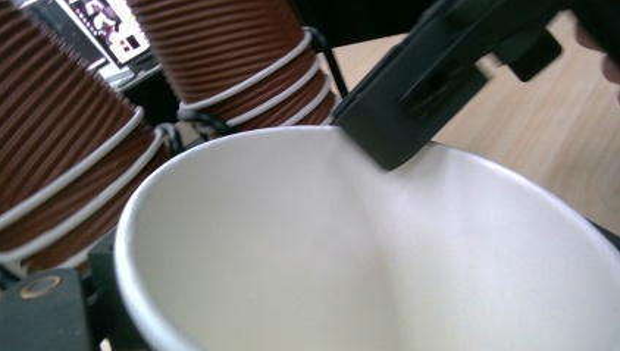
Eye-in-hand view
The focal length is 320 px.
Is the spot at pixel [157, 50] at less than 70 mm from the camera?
no
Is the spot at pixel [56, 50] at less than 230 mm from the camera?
yes
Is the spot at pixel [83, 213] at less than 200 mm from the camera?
yes
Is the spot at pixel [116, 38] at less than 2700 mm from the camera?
yes
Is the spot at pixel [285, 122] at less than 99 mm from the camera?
no
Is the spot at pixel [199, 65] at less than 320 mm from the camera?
yes
